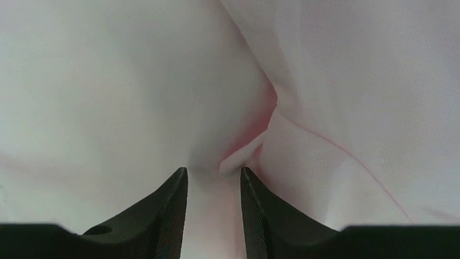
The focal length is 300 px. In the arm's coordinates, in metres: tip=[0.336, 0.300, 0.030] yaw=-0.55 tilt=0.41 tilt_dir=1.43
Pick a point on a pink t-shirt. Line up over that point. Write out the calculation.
Pink t-shirt: pixel (125, 63)
Spot straight below the gripper: (218, 158)
Error right in the image ≈ -0.045 m
Error up in the image ≈ 0.050 m
Image right, in the arm's axes = (cos(yaw), sin(yaw)) = (cos(-0.55), sin(-0.55)) = (0.853, -0.523)
Image up, in the arm's axes = (-sin(yaw), cos(yaw)) = (0.523, 0.853)
Move = error right × image right + error up × image up = -0.045 × (0.853, -0.523) + 0.050 × (0.523, 0.853) = (-0.012, 0.066) m
Goal = tip + move = (0.336, 0.300) + (-0.012, 0.066) = (0.324, 0.366) m
Distance to move = √((-0.012)² + 0.066²) = 0.067 m
Already lined up (within 0.02 m)? 0.067 ≥ 0.02, so no
